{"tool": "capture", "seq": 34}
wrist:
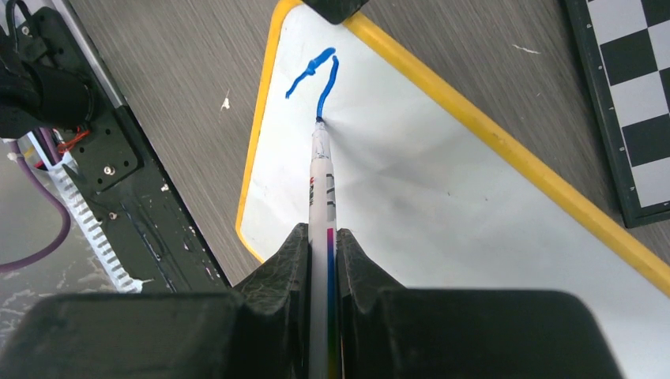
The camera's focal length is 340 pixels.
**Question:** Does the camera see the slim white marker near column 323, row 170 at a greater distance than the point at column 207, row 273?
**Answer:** no

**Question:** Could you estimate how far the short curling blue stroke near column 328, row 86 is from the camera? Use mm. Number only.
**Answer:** 144

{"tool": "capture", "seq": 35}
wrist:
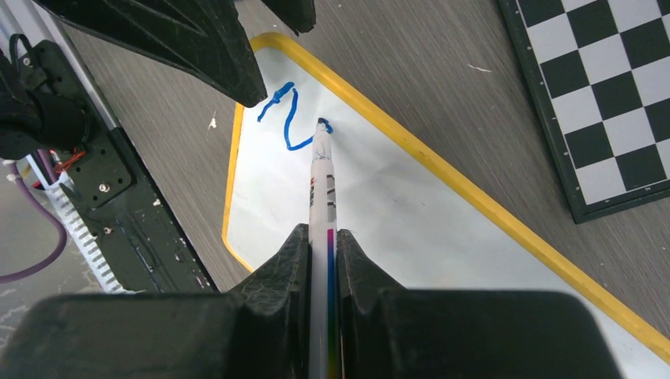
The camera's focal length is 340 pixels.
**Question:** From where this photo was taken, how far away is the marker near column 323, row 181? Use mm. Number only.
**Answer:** 133

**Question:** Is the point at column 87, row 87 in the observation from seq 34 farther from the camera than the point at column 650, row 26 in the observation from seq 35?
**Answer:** yes

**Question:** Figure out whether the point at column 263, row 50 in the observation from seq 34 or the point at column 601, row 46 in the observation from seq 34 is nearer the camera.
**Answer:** point at column 601, row 46 in the observation from seq 34

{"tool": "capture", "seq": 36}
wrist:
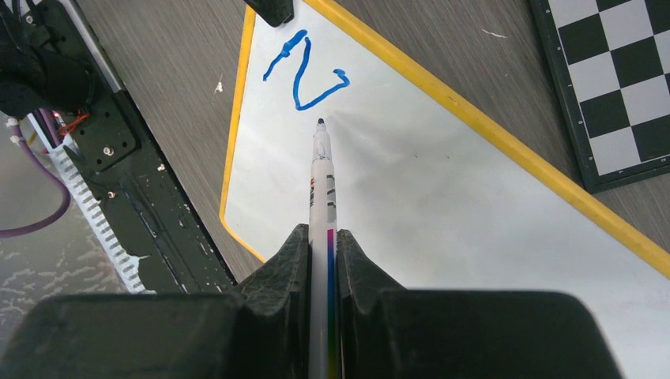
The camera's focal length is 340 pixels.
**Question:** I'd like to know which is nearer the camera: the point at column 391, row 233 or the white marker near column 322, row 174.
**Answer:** white marker near column 322, row 174

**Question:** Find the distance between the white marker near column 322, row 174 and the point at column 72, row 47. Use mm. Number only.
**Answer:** 431

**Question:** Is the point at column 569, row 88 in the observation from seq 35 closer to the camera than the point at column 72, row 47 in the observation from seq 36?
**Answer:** yes

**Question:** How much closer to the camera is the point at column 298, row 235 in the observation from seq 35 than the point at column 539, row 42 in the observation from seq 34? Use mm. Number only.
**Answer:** 177

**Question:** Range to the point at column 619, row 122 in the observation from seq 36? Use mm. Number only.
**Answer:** 311

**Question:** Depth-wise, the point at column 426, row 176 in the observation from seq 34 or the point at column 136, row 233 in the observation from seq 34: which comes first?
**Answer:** point at column 426, row 176 in the observation from seq 34

